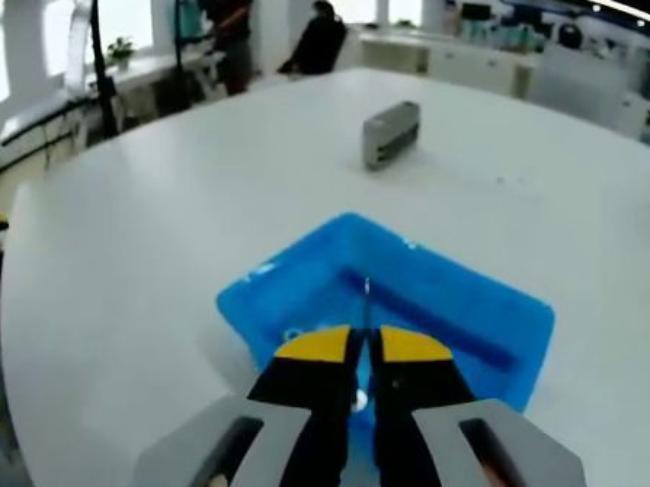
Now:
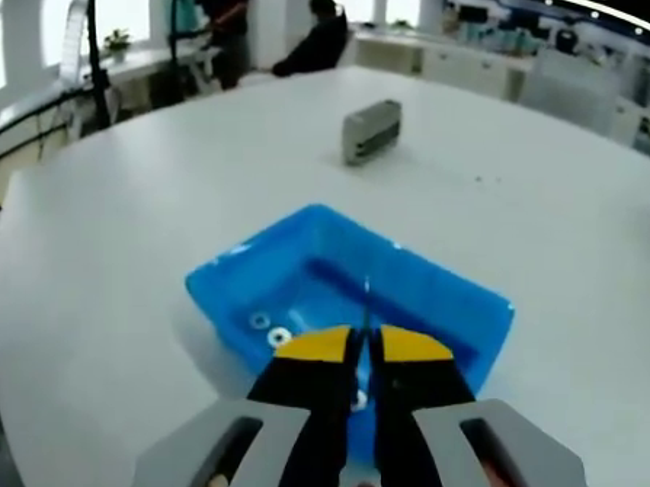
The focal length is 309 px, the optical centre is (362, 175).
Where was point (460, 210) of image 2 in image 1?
[485, 212]
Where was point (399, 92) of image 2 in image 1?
[411, 93]
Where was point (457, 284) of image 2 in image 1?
[498, 291]
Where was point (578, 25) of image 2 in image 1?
[580, 19]
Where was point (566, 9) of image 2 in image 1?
[568, 3]
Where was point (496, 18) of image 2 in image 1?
[499, 14]
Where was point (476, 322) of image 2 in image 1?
[518, 328]
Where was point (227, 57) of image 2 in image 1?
[231, 62]
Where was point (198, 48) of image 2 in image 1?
[203, 53]
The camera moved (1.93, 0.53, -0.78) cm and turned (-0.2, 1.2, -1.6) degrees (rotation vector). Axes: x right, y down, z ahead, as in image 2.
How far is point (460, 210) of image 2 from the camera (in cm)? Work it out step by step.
Same point in image 1: (485, 212)
Lens distortion: too large to triangulate
Estimated depth ~ 34.2 cm
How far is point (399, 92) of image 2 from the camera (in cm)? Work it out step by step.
Same point in image 1: (411, 93)
Lens distortion: small
Without the rotation = (411, 93) rotated by (0.2, -1.2, 1.6) degrees = (407, 93)
Shift in x = 407 - 399 = 8 px, too small to triangulate
Estimated depth ~ 82.0 cm
